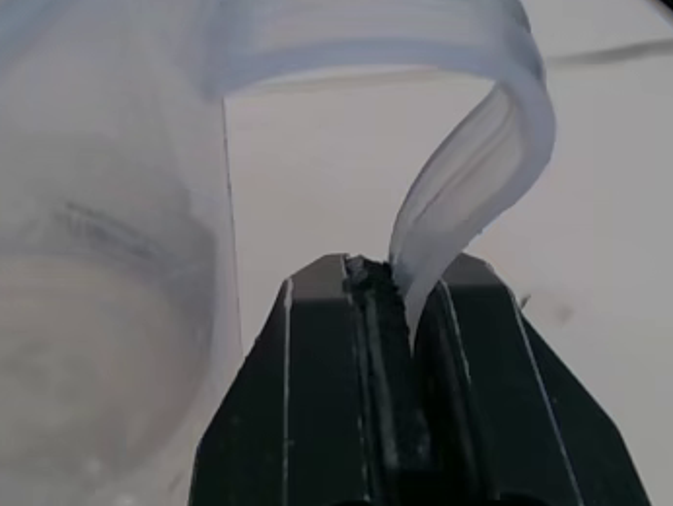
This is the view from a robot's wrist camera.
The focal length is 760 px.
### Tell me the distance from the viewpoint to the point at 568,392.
About 6.4 cm

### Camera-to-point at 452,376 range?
About 6.5 cm

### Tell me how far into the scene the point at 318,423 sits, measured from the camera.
About 6.2 cm

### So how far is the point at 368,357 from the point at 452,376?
About 0.8 cm

